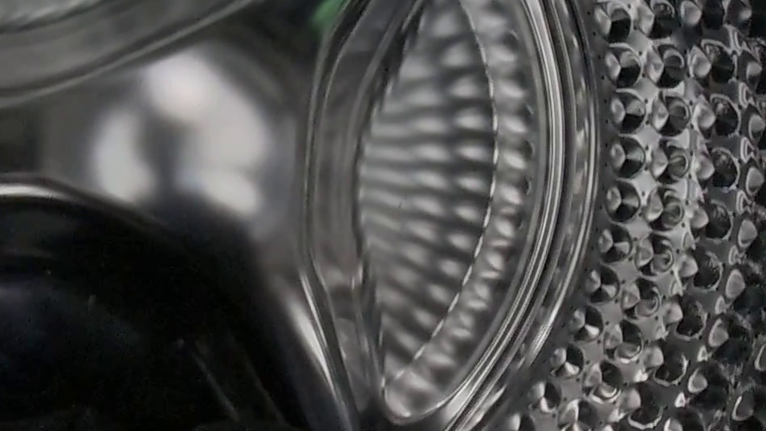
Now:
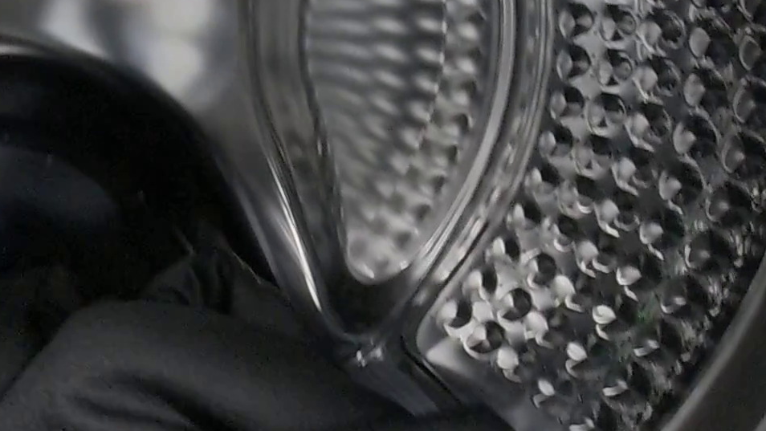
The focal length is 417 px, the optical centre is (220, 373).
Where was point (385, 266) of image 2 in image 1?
[421, 404]
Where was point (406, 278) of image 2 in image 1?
[441, 418]
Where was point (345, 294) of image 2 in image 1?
out of view
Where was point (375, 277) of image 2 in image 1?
[410, 416]
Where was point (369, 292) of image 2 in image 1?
out of view
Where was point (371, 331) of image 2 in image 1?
out of view
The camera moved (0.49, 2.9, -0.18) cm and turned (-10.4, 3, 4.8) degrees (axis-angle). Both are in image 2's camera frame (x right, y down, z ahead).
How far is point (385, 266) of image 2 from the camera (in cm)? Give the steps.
Same point in image 1: (421, 404)
Lens distortion: too large to triangulate
Estimated depth ≈ 25.4 cm
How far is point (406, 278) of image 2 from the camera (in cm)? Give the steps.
Same point in image 1: (441, 418)
Lens distortion: too large to triangulate
Estimated depth ≈ 25.7 cm
